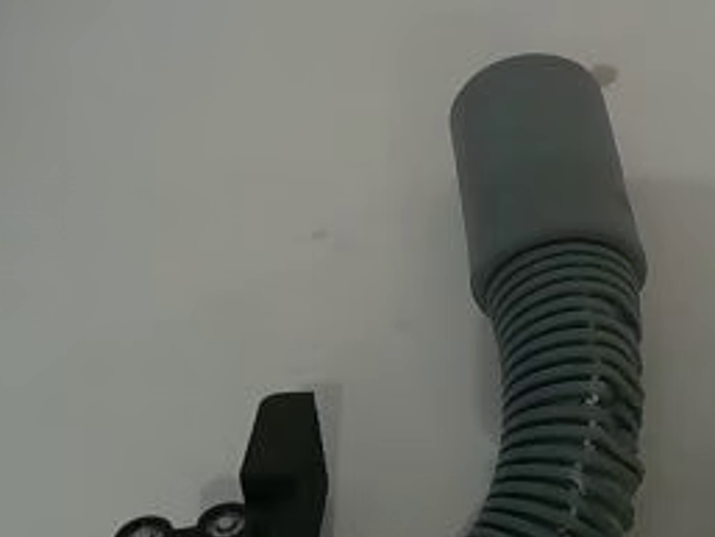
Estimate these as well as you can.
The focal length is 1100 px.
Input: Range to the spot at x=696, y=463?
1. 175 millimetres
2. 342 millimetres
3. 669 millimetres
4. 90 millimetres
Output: 1
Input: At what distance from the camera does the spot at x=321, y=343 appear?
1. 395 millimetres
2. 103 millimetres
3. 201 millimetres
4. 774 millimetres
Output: 3
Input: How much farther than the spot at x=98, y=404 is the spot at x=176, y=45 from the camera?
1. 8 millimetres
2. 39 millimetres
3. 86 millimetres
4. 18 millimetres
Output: 2
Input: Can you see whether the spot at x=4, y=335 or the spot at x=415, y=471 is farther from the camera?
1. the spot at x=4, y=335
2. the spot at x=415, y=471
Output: 1
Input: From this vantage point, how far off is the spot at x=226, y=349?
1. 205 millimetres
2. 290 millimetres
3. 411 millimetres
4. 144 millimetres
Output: 1
